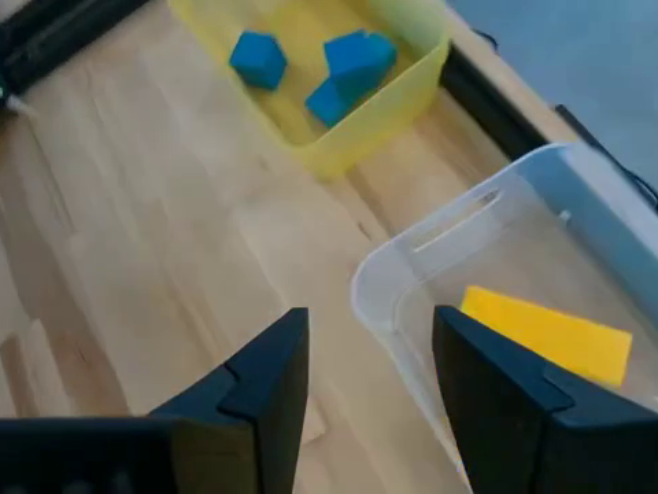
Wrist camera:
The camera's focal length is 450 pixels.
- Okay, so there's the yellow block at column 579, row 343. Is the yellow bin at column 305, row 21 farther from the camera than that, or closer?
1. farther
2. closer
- 1
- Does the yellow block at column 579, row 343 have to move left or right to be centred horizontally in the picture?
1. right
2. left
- 2
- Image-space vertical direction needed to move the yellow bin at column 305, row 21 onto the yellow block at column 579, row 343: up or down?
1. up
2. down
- 2
